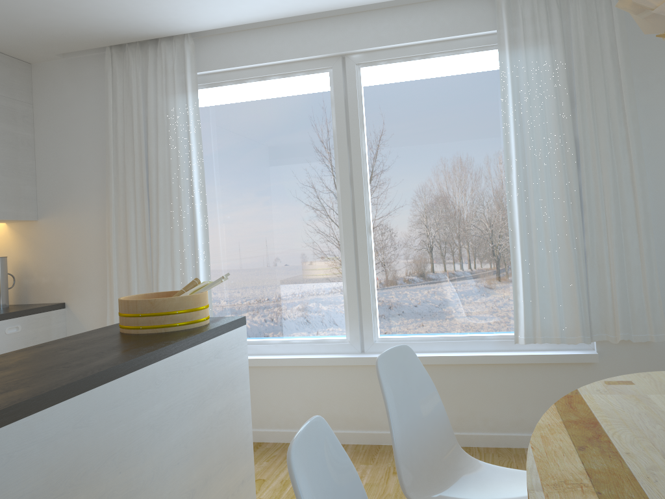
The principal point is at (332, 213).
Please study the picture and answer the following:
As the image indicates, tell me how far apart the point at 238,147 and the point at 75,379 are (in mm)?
2526

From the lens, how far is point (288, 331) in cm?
380

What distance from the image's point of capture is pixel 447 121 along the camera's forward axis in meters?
3.59

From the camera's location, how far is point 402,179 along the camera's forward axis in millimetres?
3645

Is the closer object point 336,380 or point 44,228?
point 336,380

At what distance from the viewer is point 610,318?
3.16 meters

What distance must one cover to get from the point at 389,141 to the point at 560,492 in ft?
8.82

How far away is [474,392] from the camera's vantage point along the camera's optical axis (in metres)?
3.42

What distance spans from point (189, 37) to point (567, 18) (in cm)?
238

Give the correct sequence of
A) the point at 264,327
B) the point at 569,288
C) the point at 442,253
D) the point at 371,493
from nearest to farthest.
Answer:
the point at 371,493 → the point at 569,288 → the point at 442,253 → the point at 264,327

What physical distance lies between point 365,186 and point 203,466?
6.59ft

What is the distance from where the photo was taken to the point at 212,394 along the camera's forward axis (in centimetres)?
229

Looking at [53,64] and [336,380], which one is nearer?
[336,380]

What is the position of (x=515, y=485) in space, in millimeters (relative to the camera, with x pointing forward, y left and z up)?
(1844, -589, -872)

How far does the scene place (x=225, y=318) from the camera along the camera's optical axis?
2.62m

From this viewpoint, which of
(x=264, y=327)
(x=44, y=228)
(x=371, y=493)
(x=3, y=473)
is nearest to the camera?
(x=3, y=473)

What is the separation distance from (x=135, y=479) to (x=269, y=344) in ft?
6.76

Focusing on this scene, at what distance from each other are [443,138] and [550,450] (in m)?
2.42

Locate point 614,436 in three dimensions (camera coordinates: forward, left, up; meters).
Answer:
(1.49, -0.73, -0.58)

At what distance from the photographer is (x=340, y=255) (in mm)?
3726

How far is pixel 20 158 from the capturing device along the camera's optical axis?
160 inches

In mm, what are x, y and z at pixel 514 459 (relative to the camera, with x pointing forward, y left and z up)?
(3187, -1006, -1362)

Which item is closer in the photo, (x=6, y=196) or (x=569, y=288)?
(x=569, y=288)
